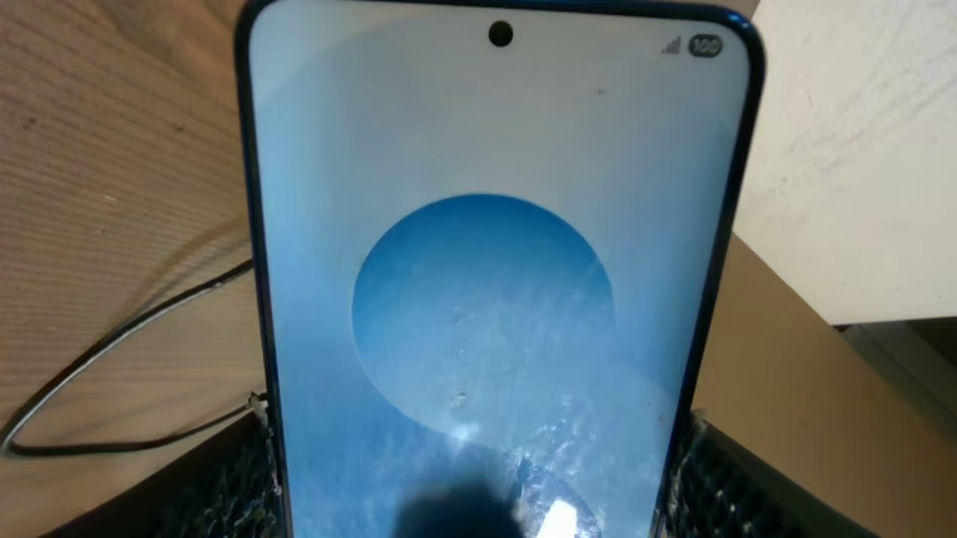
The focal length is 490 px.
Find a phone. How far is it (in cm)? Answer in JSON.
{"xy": [497, 144], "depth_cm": 7.0}
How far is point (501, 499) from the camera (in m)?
0.088
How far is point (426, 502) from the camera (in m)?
0.087
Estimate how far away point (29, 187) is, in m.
0.146
